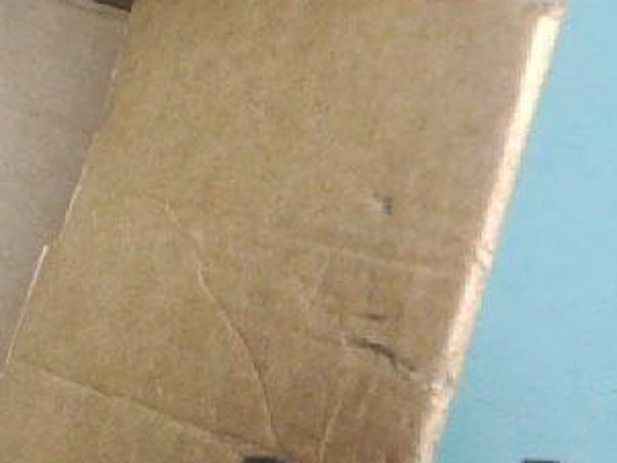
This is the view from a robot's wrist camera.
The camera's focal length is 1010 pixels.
The distance from the camera to the surface at (x=583, y=201) is 0.268 m.
Between the surface at (x=39, y=386) and the surface at (x=544, y=46), the more distant from the lens is the surface at (x=39, y=386).
The estimated depth of the surface at (x=158, y=39) from the camera is 0.216 m.
